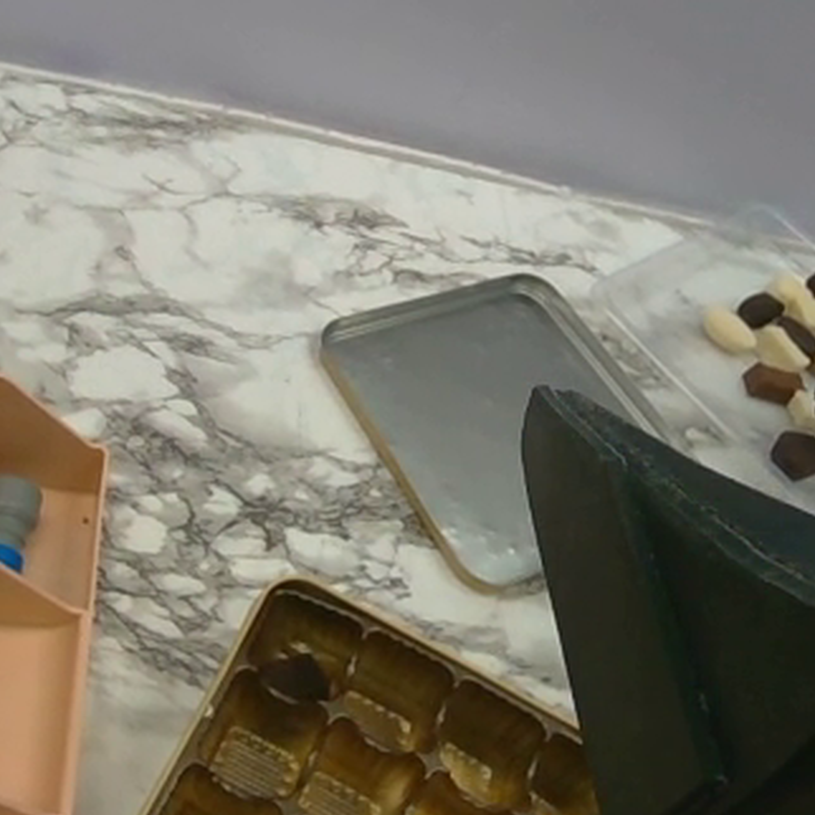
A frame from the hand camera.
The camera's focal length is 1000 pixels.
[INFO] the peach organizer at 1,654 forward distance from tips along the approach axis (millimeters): 65
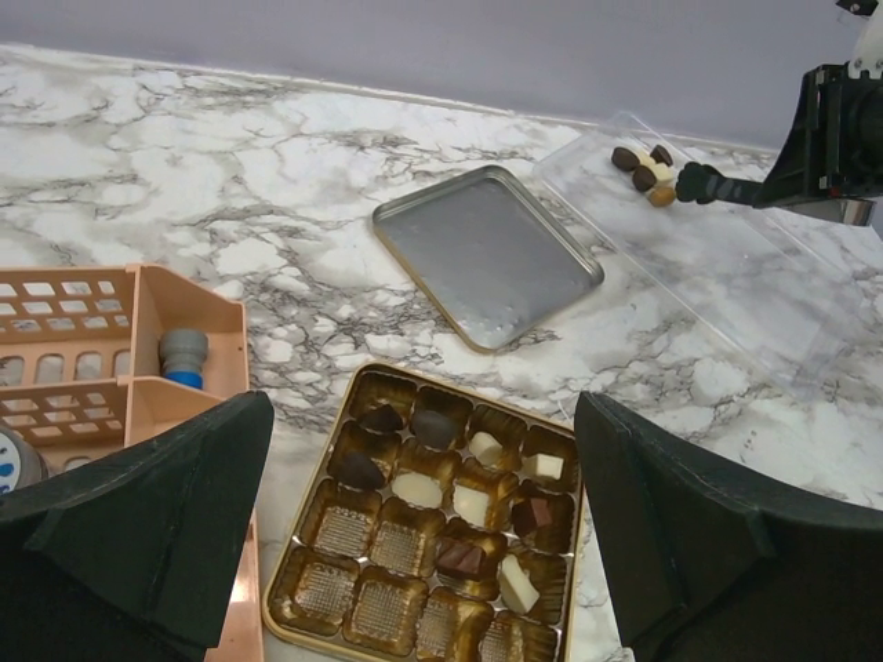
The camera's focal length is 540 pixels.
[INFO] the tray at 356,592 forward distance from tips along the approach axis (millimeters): 16
